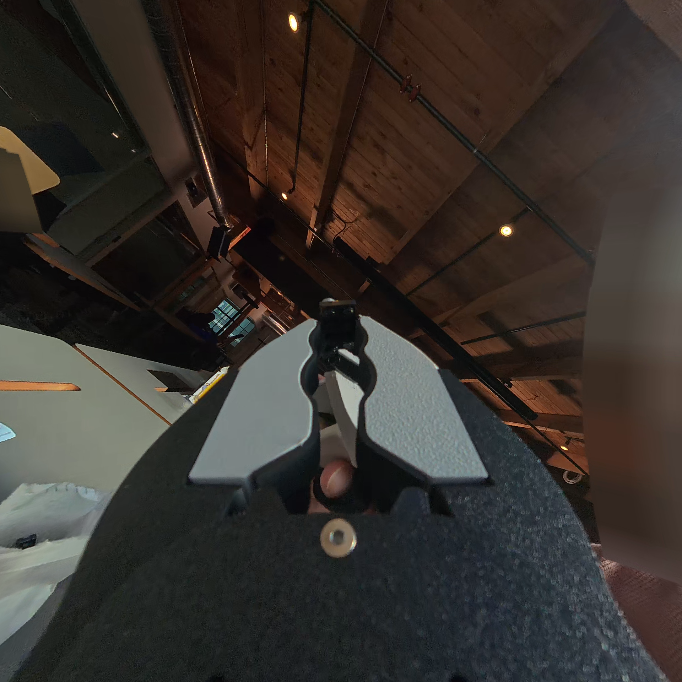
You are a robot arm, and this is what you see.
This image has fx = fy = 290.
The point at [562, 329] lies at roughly three hundred twenty-four centimetres from the camera.
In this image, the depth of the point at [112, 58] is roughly three hundred sixteen centimetres.
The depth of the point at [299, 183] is four hundred thirty-three centimetres.
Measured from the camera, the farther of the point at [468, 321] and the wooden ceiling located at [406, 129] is the point at [468, 321].
